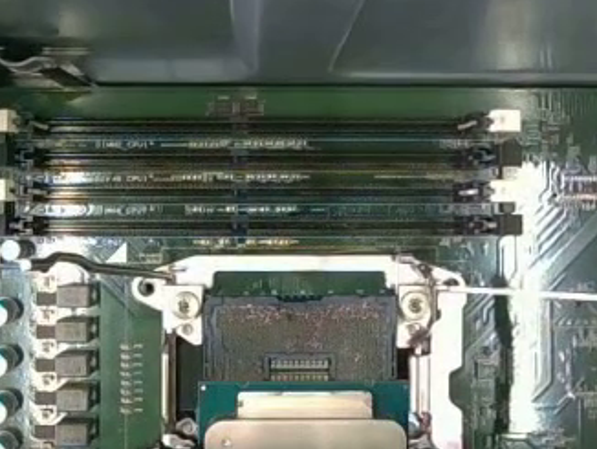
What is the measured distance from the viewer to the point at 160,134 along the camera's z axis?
8.83 inches

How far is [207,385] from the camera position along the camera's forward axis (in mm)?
154

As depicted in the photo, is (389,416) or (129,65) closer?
(389,416)

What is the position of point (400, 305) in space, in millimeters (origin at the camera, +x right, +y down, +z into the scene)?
(31, 24, 224)

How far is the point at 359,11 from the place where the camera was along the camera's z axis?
0.525 feet

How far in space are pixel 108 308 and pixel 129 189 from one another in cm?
3.8

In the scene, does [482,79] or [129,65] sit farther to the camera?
[482,79]

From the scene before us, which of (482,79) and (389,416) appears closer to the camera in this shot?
(389,416)

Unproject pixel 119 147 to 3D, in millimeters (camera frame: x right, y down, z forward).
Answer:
(-56, -24, 223)

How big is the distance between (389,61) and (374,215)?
0.048 meters

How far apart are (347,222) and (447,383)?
5.9 centimetres

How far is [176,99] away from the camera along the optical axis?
226 mm

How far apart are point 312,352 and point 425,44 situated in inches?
3.77

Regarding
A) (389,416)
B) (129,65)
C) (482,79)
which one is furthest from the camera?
(482,79)

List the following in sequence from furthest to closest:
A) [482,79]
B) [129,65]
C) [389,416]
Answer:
[482,79] > [129,65] > [389,416]

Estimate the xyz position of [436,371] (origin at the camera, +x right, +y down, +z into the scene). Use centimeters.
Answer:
(4.1, 4.4, 22.1)

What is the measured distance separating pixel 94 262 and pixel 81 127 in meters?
0.042

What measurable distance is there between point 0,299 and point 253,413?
10.3 centimetres

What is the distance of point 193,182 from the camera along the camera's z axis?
225 millimetres

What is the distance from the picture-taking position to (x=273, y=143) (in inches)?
8.92

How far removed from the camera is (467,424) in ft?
0.757

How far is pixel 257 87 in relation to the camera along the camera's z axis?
0.228m

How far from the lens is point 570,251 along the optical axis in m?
0.233
